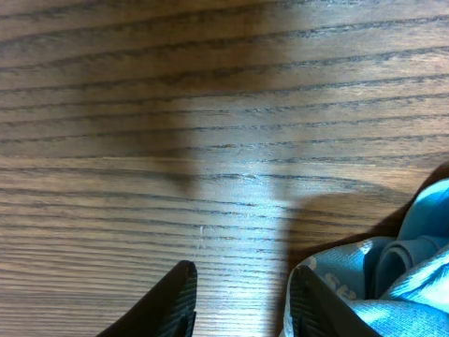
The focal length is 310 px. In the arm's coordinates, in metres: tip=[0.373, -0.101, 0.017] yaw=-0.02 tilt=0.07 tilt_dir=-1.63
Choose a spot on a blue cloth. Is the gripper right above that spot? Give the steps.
Blue cloth: at (445, 281)
Where the gripper would land: (244, 224)
Gap right in the image ≈ 0.067 m
Gap up in the image ≈ -0.004 m
Image right, in the arm's axes = (cos(yaw), sin(yaw)) = (cos(-0.02), sin(-0.02)) = (1.000, -0.020)
Image up, in the arm's axes = (-sin(yaw), cos(yaw)) = (0.020, 1.000)
Move = gap right × image right + gap up × image up = 0.067 × (1.000, -0.020) + (-0.004) × (0.020, 1.000) = (0.067, -0.005) m
New position = tip + move = (0.373, -0.101) + (0.067, -0.005) = (0.440, -0.106) m
Distance to move = √(0.067² + (-0.005)²) = 0.067 m
Lined up (within 0.02 m)? 0.067 ≥ 0.02, so no
